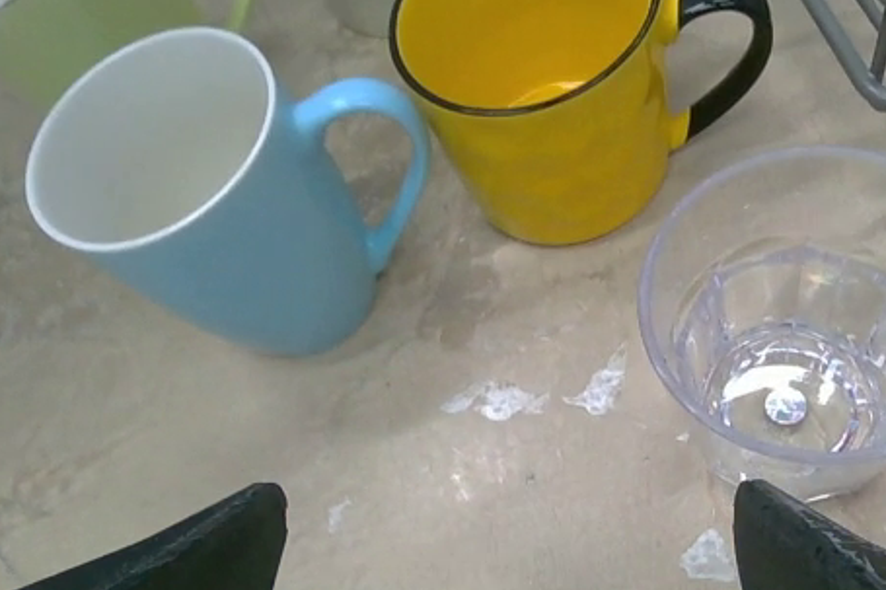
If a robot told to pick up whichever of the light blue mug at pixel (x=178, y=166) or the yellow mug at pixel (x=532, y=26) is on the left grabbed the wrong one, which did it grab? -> The yellow mug
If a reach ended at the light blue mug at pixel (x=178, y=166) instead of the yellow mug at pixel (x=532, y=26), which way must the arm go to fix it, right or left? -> Right
